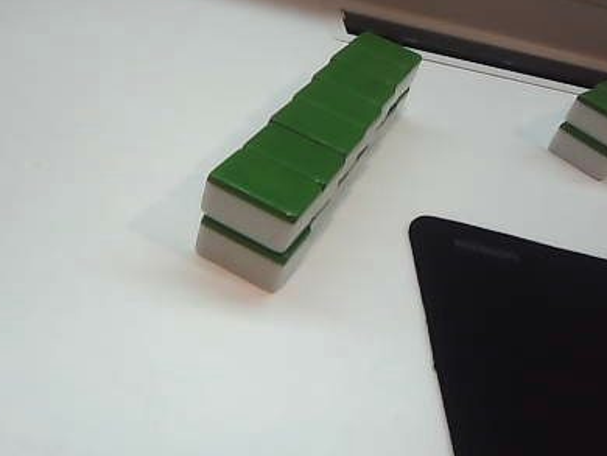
Input: Judging by depth only, is the surface at (554, 69) nearer to the viewer than the surface at (221, 436)?
[1] No
[2] Yes
Output: 1
Input: Of the two, the surface at (322, 360) and the surface at (508, 14), which is closest to the camera?
[1] the surface at (508, 14)
[2] the surface at (322, 360)
Output: 2
Input: So how far is the surface at (322, 360) from the surface at (508, 14)?
[1] 20.1 inches
[2] 51.3 inches
[3] 32.1 inches
[4] 12.5 inches
Output: 1
Input: What's the camera depth reading for the surface at (539, 271)?
[1] 15.3 inches
[2] 9.6 inches
Output: 1
Input: Is the camera closer to the surface at (210, 179) than to the surface at (97, 109)?
[1] No
[2] Yes
Output: 2
